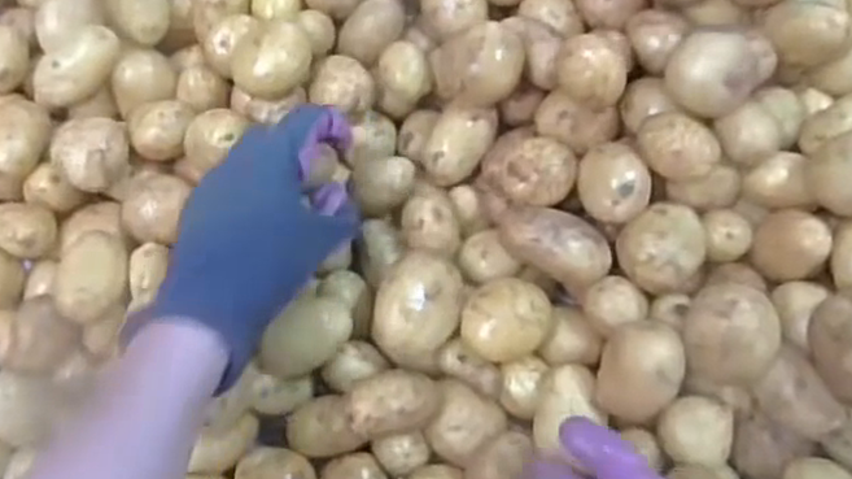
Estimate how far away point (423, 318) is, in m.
0.46
